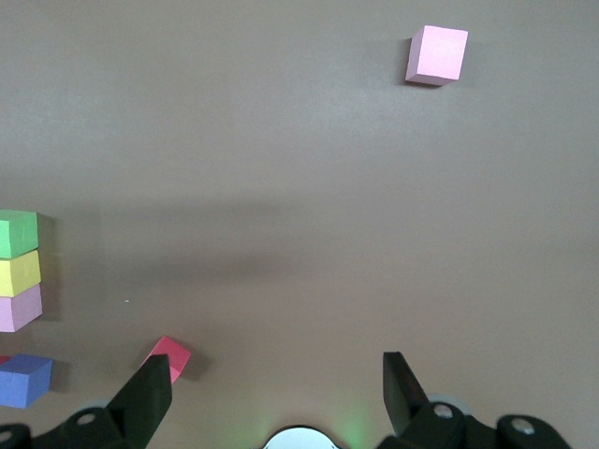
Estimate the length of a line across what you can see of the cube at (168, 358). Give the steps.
True size ~ 6.3 cm
Edges: (153, 347), (183, 369)
Size in pixels = sqrt((183 - 153)**2 + (369 - 347)**2) = 37 px
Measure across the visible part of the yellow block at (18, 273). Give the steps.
True size ~ 5.7 cm
Edges: (17, 257), (21, 292)
Size in pixels = sqrt((21 - 17)**2 + (292 - 257)**2) = 35 px
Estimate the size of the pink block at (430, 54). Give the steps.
True size ~ 7.0 cm
Edges: (410, 51), (461, 59)
Size in pixels = sqrt((461 - 410)**2 + (59 - 51)**2) = 52 px
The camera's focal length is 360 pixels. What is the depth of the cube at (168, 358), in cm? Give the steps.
Distance = focal length * true size / size in pixels = 360 * 6.3 / 37 = 61.3 cm
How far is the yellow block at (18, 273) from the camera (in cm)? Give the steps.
Distance = focal length * true size / size in pixels = 360 * 5.7 / 35 = 58.6 cm
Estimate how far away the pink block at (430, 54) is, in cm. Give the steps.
Distance = focal length * true size / size in pixels = 360 * 7.0 / 52 = 48.5 cm
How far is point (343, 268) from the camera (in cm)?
61.2
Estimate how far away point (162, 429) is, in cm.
68.7
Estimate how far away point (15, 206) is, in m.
0.59
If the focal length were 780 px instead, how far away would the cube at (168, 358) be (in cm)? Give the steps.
Distance = focal length * true size / size in pixels = 780 * 6.3 / 37 = 132.8 cm
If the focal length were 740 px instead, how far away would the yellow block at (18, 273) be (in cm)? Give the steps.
Distance = focal length * true size / size in pixels = 740 * 5.7 / 35 = 120.5 cm
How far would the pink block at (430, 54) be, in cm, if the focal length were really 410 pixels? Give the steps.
Distance = focal length * true size / size in pixels = 410 * 7.0 / 52 = 55.2 cm
